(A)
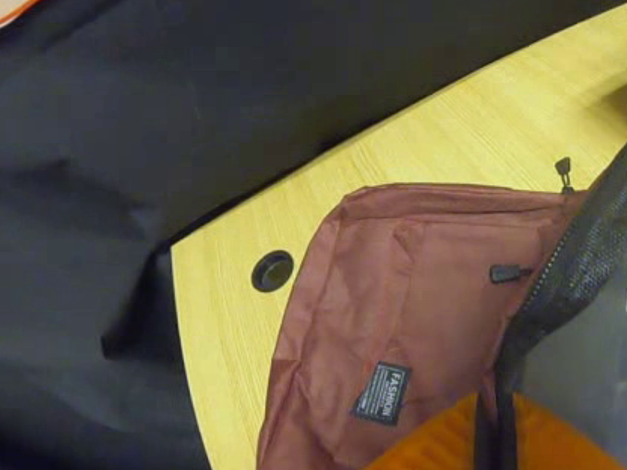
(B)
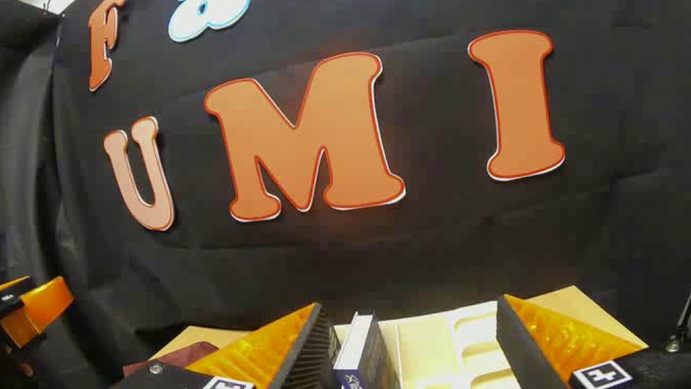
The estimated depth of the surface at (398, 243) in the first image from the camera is 36 cm.
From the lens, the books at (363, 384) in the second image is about 33 cm away.
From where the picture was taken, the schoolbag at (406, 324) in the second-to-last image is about 34 cm away.
